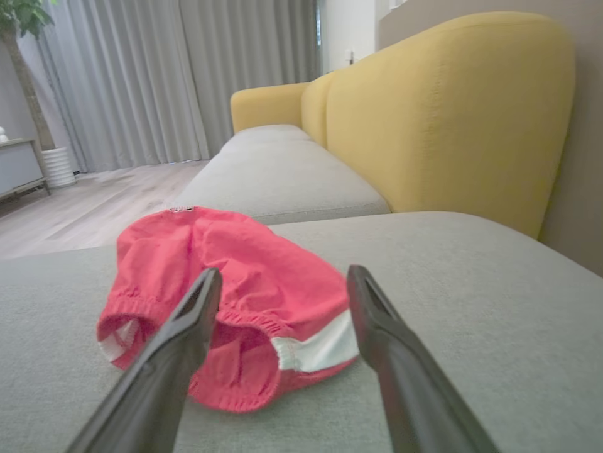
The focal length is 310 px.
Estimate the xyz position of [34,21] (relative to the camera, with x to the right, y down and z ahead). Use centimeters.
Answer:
(-220.5, -171.1, 244.3)

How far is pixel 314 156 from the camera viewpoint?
1.148m

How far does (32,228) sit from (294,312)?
2309 mm

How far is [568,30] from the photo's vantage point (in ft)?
2.123

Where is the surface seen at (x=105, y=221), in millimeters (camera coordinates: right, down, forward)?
(-1197, -31, 1809)

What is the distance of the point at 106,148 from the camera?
11.563ft

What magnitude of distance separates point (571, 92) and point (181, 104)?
11.640ft

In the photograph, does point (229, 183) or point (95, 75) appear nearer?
point (229, 183)

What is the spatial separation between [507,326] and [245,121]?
2832 mm

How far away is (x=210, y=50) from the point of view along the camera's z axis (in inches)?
131.07

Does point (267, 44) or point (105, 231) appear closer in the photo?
point (105, 231)

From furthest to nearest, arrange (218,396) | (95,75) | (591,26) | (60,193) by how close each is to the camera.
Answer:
(95,75) → (60,193) → (591,26) → (218,396)

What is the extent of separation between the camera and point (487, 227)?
454 millimetres

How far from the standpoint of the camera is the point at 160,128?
3506 millimetres

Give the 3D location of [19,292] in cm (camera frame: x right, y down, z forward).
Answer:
(-34.4, 8.0, 34.3)

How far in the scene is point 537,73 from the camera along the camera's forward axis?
1.944ft

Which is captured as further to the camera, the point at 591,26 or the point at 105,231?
the point at 105,231

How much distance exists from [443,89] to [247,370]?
608 mm

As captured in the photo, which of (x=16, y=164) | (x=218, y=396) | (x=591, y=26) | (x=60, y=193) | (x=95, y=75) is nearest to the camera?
(x=218, y=396)

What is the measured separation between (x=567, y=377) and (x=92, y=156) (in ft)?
14.286

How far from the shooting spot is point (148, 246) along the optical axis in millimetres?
290

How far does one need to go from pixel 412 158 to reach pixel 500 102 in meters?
0.175

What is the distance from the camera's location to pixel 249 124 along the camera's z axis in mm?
2828
